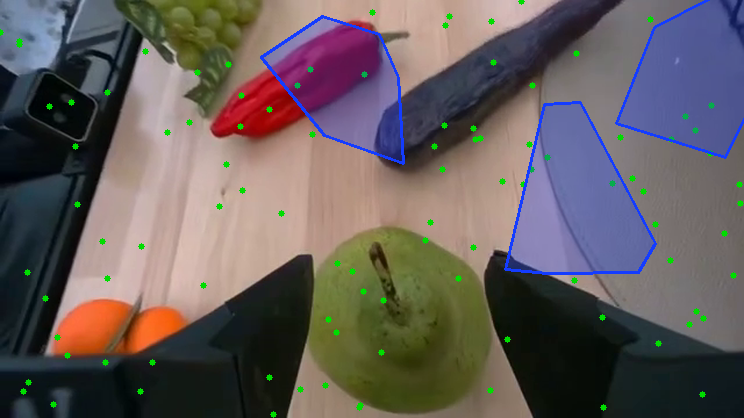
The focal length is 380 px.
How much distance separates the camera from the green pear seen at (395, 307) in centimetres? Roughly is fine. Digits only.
10
